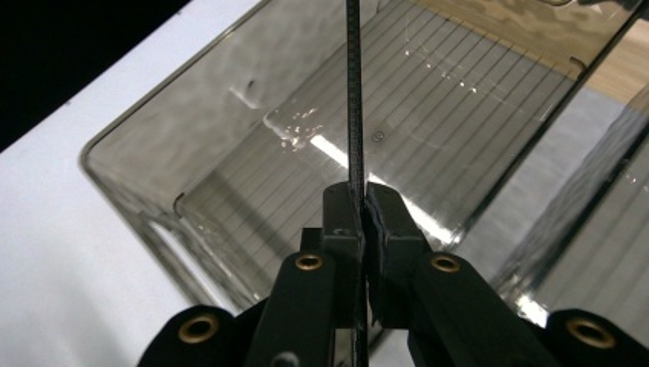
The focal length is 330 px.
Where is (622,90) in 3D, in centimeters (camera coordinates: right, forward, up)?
(18.5, 20.5, 5.7)

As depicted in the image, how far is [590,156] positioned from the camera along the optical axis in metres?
0.195

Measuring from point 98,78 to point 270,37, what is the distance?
189 millimetres

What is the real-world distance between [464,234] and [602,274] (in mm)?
68

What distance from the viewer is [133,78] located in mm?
285

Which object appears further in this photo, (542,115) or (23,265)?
(23,265)

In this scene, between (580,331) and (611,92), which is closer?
(580,331)

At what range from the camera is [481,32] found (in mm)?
241

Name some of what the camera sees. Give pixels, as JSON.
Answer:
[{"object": "chopstick", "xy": [352, 92]}]

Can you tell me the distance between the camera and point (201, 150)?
0.217 metres

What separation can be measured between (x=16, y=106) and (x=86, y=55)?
7.3 centimetres

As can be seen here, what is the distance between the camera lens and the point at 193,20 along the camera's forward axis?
30.1 centimetres

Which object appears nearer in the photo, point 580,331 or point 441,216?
point 580,331

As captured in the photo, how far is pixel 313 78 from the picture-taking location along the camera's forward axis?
0.248m

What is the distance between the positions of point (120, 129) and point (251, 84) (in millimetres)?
83

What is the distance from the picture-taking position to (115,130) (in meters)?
0.164

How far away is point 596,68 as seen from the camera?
8.41 inches

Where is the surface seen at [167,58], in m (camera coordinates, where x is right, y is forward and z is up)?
(-0.136, 0.288, 0.108)
